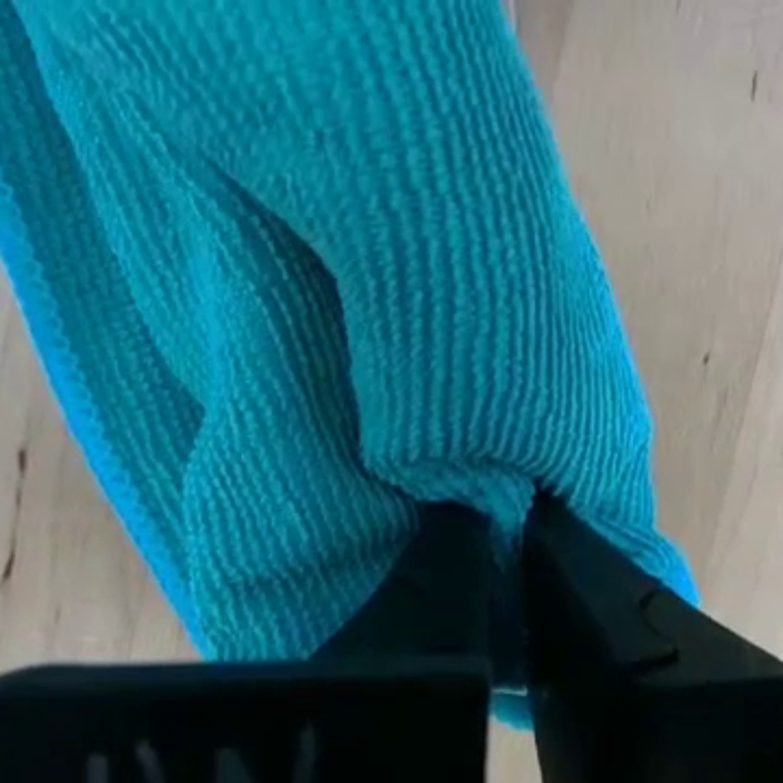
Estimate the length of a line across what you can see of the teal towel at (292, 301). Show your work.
Real size ≈ 8.0 cm
Edges: (57, 394), (567, 194)
Apparent size = √((567 − 57)² + (394 − 194)²) = 548 px
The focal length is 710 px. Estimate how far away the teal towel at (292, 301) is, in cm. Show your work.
Distance = focal length × real size / apparent size = 710 × 8.0 / 548 = 10.4 cm
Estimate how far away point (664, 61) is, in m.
0.104
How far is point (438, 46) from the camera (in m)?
0.097
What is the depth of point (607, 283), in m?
0.107
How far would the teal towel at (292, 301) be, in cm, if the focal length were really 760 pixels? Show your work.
Distance = focal length × real size / apparent size = 760 × 8.0 / 548 = 11.1 cm
